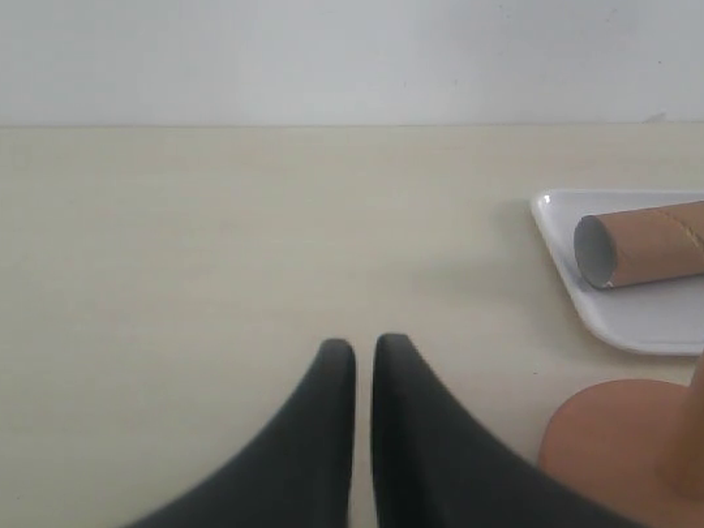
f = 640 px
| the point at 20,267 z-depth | 47cm |
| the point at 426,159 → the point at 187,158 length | 23cm |
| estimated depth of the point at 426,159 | 62cm |
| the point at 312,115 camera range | 69cm |
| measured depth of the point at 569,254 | 47cm |
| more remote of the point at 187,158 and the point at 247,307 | the point at 187,158 |
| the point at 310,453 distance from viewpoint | 8cm |
